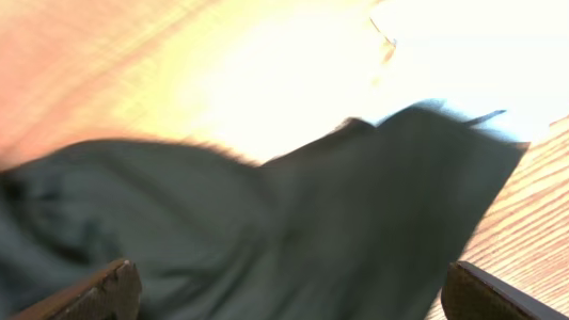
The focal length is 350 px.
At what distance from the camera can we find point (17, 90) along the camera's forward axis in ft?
1.11

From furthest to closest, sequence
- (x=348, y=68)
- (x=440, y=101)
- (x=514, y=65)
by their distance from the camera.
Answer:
(x=348, y=68)
(x=440, y=101)
(x=514, y=65)

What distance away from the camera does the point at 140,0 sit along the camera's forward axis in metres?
0.31

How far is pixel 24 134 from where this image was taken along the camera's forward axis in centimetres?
33.9

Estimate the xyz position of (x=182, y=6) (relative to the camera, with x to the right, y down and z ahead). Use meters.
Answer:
(-0.090, -0.135, 0.303)

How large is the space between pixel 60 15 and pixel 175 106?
0.487 ft

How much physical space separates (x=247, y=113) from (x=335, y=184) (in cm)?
9.5

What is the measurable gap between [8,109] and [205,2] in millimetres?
226

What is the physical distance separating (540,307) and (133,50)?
33.5cm

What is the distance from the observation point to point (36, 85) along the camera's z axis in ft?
1.10

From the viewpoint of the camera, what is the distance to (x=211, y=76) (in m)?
0.30

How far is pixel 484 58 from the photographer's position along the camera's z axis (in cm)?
23.3

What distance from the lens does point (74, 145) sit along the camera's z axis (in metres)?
0.33

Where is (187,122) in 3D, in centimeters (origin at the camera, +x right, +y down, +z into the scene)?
(-8.5, -3.4, 30.6)

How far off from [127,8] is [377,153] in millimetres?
258

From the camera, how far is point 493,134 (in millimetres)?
246

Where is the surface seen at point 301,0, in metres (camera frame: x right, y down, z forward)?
(0.014, -0.132, 0.283)

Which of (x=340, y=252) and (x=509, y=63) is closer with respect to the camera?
(x=509, y=63)

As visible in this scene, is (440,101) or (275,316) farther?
(275,316)

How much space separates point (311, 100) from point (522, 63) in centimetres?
15.0

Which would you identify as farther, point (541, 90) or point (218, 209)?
point (218, 209)

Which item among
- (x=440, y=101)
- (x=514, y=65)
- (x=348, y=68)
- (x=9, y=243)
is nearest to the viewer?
(x=514, y=65)

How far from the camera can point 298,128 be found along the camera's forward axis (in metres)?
0.29
